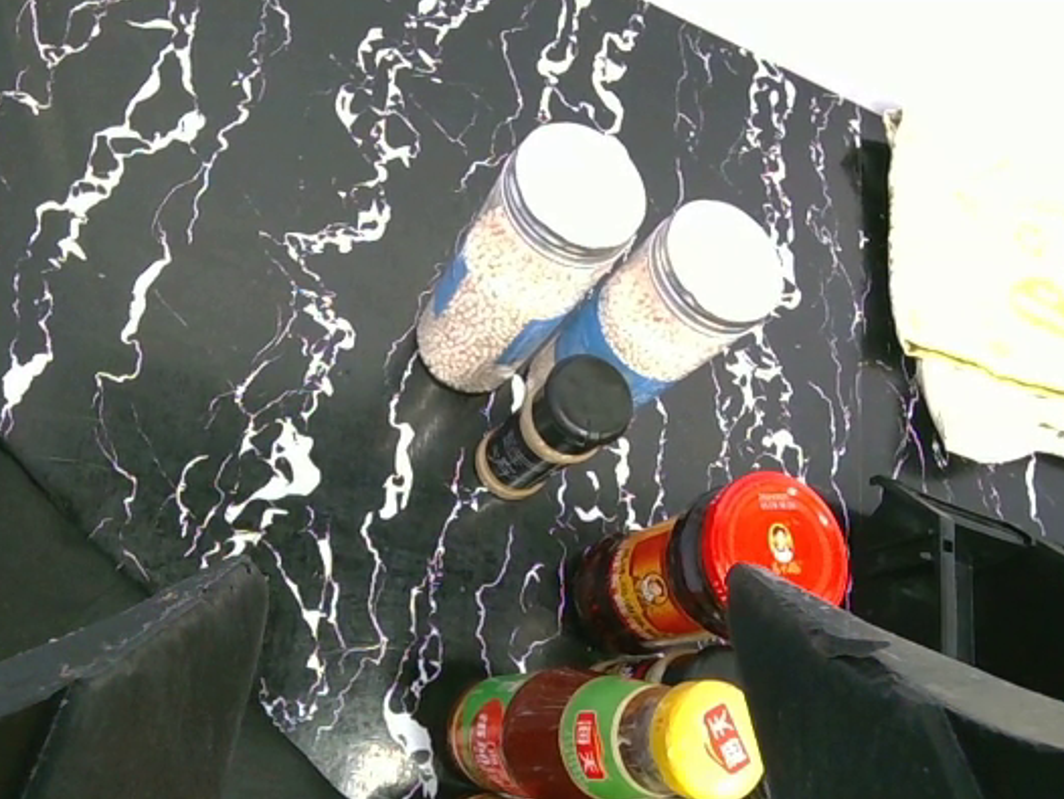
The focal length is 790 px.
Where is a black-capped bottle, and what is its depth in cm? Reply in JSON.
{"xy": [581, 409], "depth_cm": 33.2}
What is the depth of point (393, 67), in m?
0.473
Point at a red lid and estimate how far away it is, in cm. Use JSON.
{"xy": [765, 520], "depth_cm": 31.1}
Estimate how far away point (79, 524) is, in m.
0.346
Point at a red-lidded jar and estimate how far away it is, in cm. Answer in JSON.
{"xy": [644, 591], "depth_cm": 35.5}
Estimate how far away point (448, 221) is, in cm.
45.7
